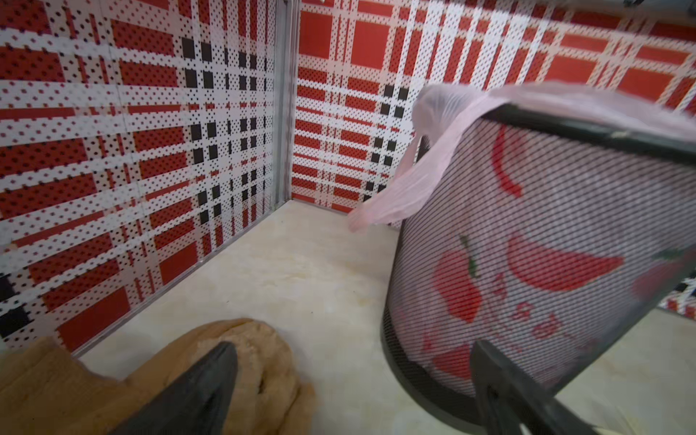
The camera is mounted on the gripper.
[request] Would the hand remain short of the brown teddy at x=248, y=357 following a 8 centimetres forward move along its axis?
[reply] No.
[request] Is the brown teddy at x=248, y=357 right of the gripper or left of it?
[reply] left
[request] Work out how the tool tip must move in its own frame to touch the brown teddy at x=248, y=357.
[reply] 7.1 centimetres left, 6.9 centimetres down, 4.6 centimetres forward.
